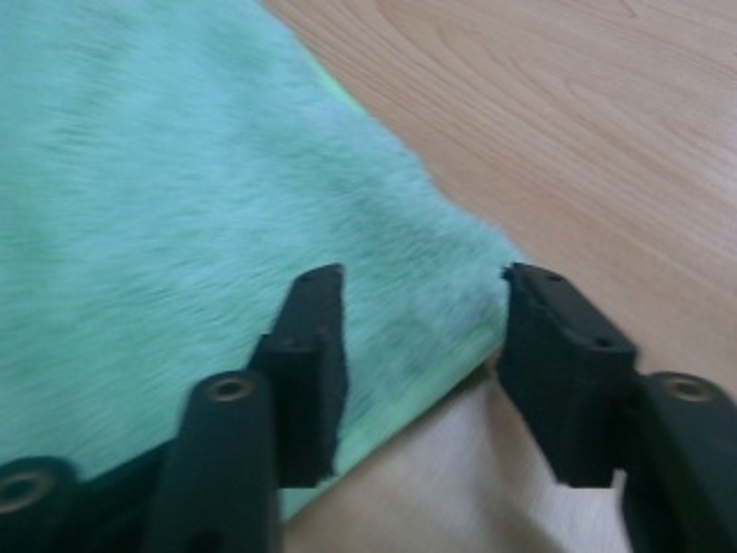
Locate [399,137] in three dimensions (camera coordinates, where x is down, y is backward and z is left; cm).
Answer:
(-4.4, -15.9, -1.0)

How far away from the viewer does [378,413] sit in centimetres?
9.0

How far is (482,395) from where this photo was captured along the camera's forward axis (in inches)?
4.02

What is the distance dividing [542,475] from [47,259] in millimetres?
124

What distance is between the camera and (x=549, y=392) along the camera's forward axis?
78 mm

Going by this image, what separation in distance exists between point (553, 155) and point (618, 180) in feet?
0.066

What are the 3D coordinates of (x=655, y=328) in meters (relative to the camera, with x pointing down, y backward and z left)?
(0.013, -0.120, -0.070)

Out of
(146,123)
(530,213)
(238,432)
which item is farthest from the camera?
(146,123)

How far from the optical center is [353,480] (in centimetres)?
10.6

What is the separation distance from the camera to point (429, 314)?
9.5 cm

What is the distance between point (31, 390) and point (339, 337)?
0.205 feet

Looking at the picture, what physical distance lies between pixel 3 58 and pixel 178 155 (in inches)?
3.45

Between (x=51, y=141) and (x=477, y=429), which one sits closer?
(x=477, y=429)

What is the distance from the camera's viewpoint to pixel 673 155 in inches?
5.84

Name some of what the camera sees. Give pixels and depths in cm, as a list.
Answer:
- towel (104, 208): 13.6 cm

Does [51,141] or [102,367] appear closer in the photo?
[102,367]

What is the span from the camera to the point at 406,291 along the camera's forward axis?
9.9 cm

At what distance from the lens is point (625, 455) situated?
70 millimetres
